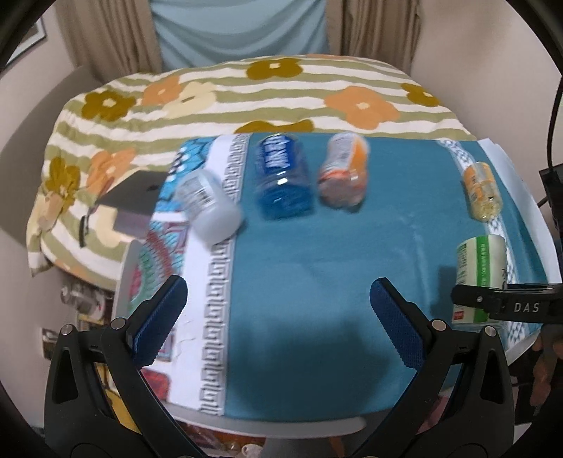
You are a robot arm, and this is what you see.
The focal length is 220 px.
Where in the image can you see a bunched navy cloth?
I can't spot any bunched navy cloth.
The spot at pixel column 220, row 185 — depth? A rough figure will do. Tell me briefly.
Roughly 24 centimetres.
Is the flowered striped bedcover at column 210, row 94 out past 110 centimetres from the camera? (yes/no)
no
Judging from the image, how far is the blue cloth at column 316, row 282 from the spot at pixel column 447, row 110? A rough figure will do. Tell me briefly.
I get 94 centimetres.
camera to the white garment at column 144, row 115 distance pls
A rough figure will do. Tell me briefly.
I can't spot any white garment.
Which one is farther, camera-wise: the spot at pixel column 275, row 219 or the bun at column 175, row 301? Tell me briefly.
I don't see a bun.
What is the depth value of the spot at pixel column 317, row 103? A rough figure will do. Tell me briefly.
The depth is 69 centimetres.
